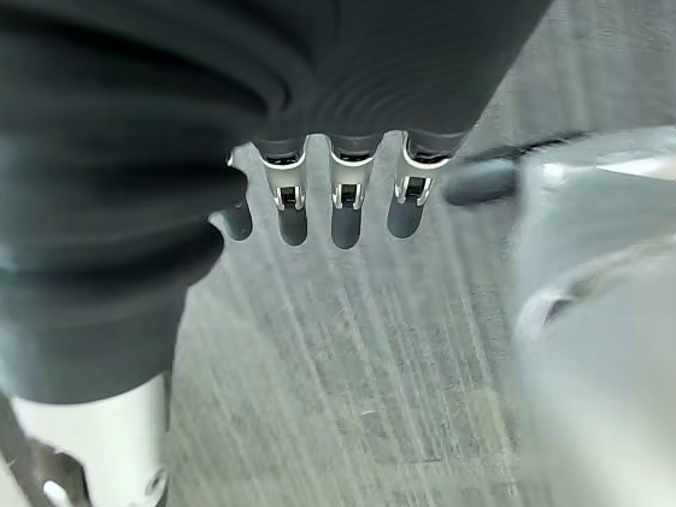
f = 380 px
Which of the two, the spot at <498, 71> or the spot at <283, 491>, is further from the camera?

the spot at <283, 491>

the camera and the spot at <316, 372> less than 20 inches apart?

no

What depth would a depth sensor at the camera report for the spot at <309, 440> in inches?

31.3 inches

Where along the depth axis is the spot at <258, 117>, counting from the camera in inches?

3.1 inches

